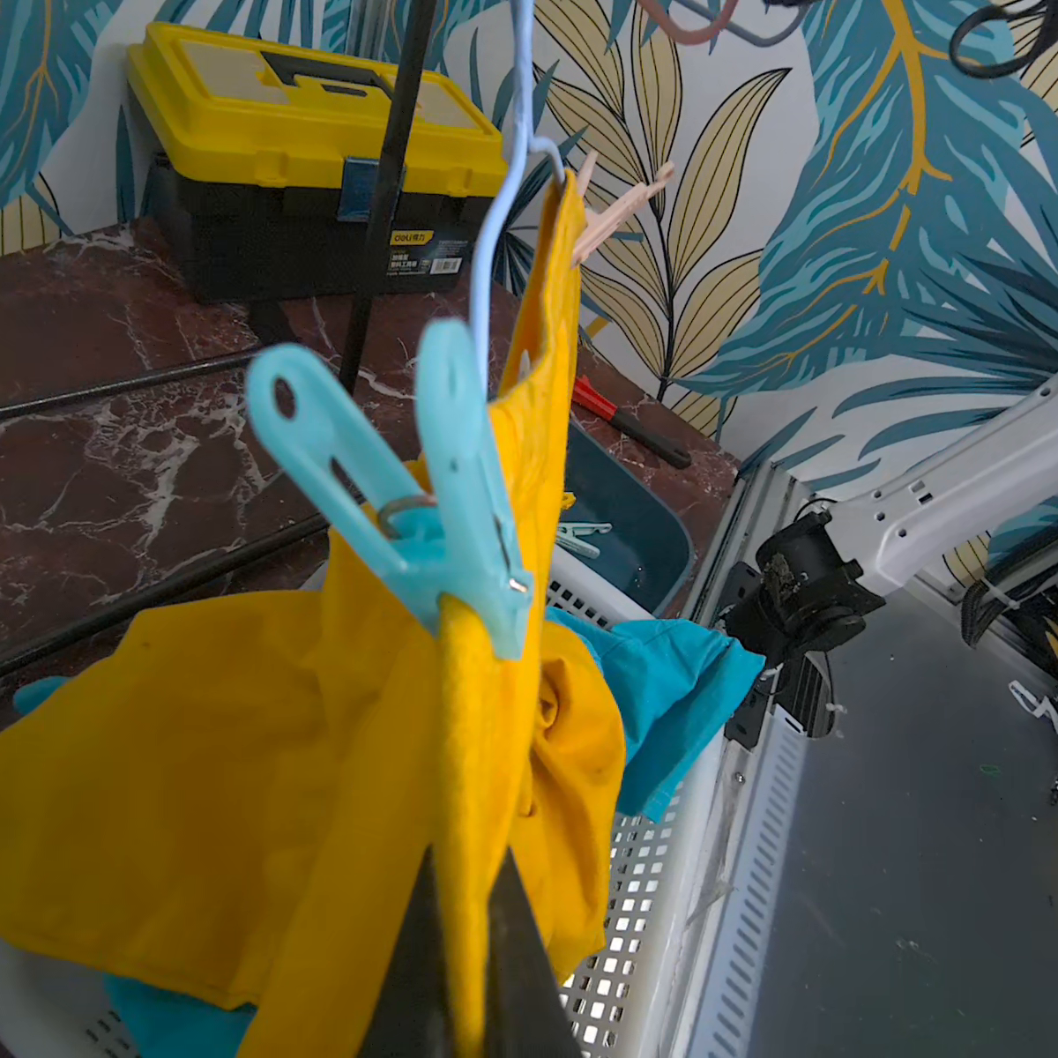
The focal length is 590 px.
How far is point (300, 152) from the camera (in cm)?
53.3
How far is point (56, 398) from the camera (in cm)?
48.2
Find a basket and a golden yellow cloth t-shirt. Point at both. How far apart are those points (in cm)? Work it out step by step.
Basket: pixel (47, 1004), depth ~ 22.3 cm
Golden yellow cloth t-shirt: pixel (188, 835), depth ~ 24.4 cm
Offset in the image plane ~ 6.6 cm
Depth offset = 24.4 - 22.3 = 2.1 cm
Total distance = sqrt(offset in the image plane**2 + depth offset**2) = sqrt(6.6**2 + 2.1**2) = 6.9 cm
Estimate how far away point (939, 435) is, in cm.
68.1
